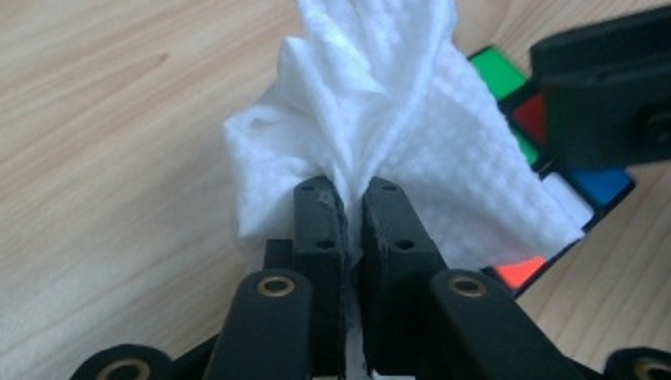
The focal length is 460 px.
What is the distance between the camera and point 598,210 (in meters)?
0.117

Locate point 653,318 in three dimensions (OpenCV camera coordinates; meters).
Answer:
(0.117, 0.047, 0.175)

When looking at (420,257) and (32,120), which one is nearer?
(420,257)

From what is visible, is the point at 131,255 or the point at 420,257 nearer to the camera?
the point at 420,257

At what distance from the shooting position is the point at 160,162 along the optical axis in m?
0.158

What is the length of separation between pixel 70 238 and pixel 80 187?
0.71 inches

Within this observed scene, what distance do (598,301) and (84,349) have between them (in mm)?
176

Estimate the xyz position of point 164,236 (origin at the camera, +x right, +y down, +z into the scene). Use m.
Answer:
(-0.056, 0.015, 0.146)

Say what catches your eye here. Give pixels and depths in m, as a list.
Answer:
- crumpled white wipe (372, 85): 0.092 m
- cube (592, 183): 0.119 m

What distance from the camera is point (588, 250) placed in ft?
0.597

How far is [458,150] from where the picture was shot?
94mm

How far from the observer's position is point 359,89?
0.090m

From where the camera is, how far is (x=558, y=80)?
11.0 cm

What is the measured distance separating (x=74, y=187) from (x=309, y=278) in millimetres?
117

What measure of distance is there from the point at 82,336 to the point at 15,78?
0.330ft

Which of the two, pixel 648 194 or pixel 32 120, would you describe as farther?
pixel 648 194

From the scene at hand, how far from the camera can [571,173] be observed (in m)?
0.119

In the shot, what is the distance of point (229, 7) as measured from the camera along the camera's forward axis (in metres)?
0.199
